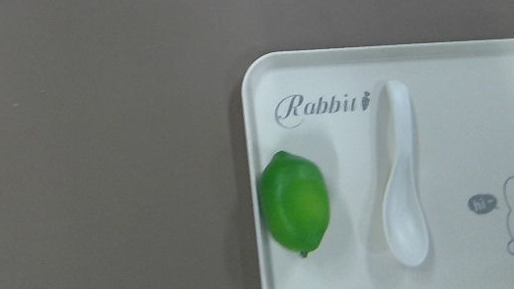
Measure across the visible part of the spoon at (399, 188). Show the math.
True size ≈ 14.7 cm
Endpoints: (386, 82), (410, 265)
Size in the image = √((410 − 386)² + (265 − 82)²) = 185 px
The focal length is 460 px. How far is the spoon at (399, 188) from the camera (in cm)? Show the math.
Depth = focal length × true size / size in the image = 460 × 14.7 / 185 = 36.6 cm
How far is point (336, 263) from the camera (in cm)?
35.8
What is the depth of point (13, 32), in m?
0.365
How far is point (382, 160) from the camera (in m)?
0.384
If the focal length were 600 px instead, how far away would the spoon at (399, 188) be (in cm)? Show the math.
Depth = focal length × true size / size in the image = 600 × 14.7 / 185 = 47.7 cm
